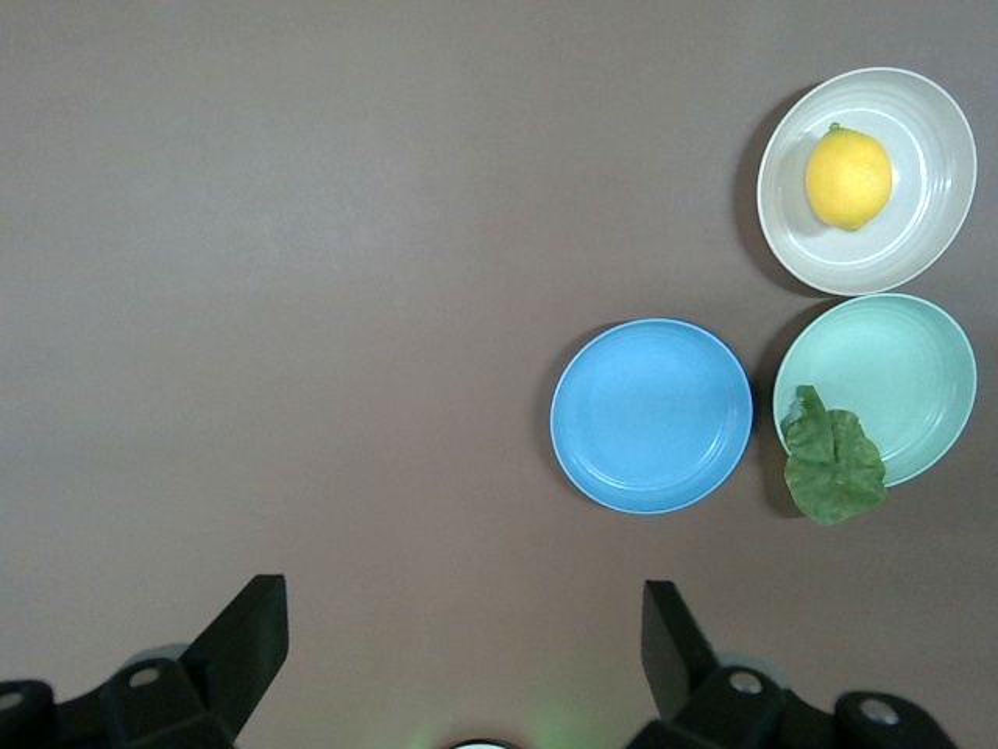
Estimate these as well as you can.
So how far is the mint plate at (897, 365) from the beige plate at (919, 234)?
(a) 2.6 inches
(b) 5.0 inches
b
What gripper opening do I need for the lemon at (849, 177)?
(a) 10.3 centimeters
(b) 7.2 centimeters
b
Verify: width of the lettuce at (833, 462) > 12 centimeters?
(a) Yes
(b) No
b
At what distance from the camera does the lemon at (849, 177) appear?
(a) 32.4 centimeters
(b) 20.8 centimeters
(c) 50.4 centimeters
c
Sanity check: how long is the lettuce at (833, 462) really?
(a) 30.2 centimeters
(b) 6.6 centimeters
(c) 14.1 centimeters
c
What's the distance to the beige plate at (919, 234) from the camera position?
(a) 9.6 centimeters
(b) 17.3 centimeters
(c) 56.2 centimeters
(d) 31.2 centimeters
c
